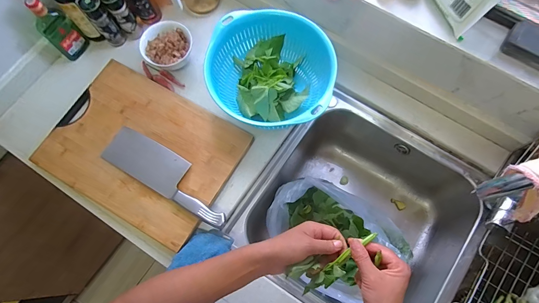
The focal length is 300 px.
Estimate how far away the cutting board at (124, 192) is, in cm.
63.0
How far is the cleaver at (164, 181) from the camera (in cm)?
60.1
